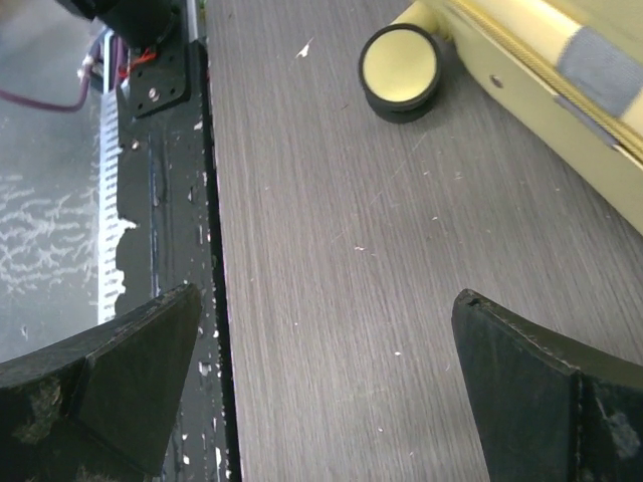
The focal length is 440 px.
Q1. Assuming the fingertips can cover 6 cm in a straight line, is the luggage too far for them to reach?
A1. yes

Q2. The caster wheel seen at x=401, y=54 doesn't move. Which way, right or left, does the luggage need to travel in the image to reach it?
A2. left

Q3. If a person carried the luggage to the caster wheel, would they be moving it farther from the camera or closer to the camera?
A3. farther

